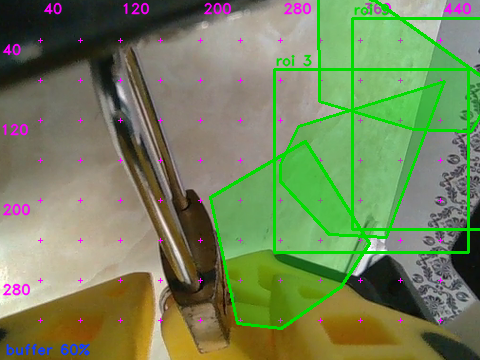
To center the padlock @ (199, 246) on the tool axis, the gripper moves 0.3 cm left and 1.7 cm up.
